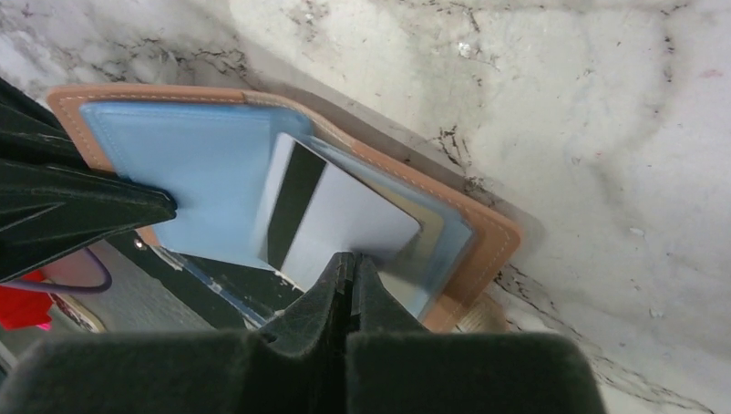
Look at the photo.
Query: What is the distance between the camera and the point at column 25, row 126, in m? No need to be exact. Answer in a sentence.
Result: From the viewpoint of this photo, the point at column 25, row 126 is 0.14 m away.
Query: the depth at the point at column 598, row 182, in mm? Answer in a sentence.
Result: The z-distance from the camera to the point at column 598, row 182 is 103 mm.
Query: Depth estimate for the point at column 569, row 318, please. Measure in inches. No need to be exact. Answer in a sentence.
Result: The point at column 569, row 318 is at a depth of 5 in.
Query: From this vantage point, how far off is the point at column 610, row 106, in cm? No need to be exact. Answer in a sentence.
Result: From where the picture was taken, the point at column 610, row 106 is about 9 cm away.
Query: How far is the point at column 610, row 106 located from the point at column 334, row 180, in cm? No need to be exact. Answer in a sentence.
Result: The straight-line distance between the point at column 610, row 106 and the point at column 334, row 180 is 8 cm.
